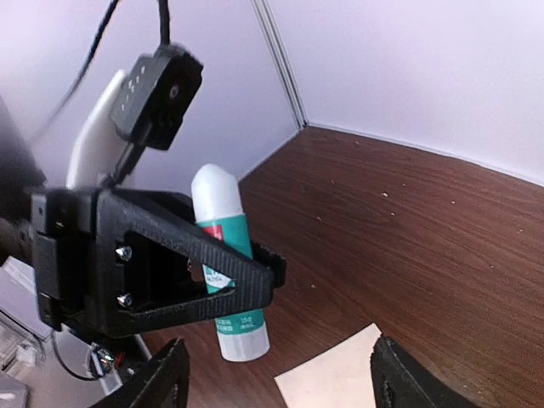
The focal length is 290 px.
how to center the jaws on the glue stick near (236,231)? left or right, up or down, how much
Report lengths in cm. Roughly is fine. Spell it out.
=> Left: two centimetres; up: three centimetres.
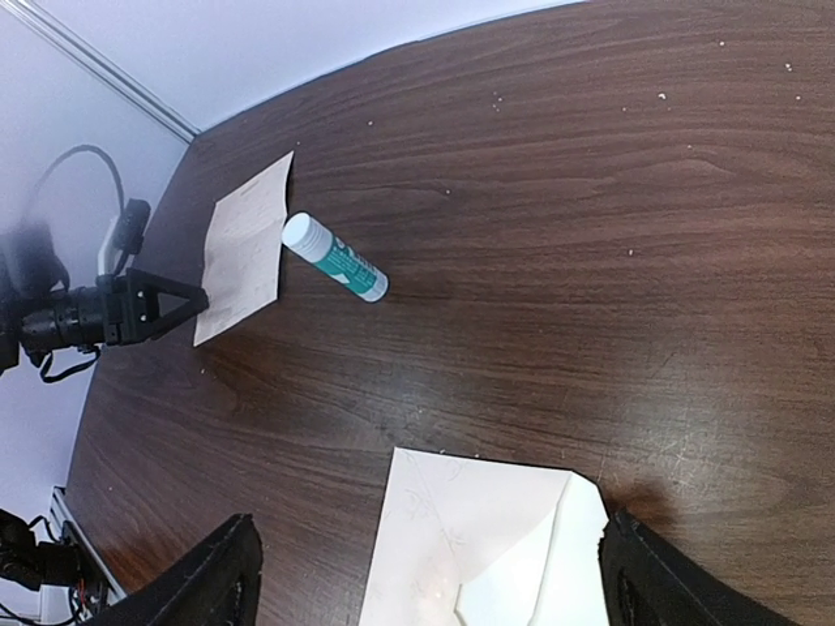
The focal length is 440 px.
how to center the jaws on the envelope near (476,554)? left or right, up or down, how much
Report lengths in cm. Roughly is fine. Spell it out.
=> Right: three centimetres; down: twelve centimetres.
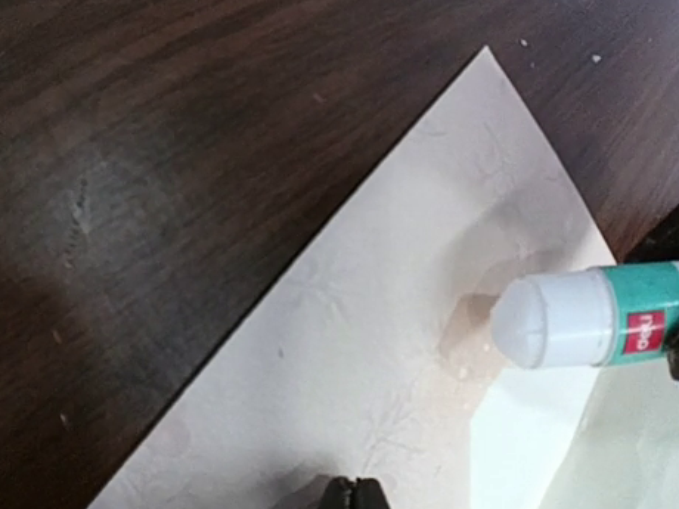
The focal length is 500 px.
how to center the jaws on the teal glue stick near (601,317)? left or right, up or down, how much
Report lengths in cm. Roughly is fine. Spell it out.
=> Right: five centimetres; up: three centimetres.
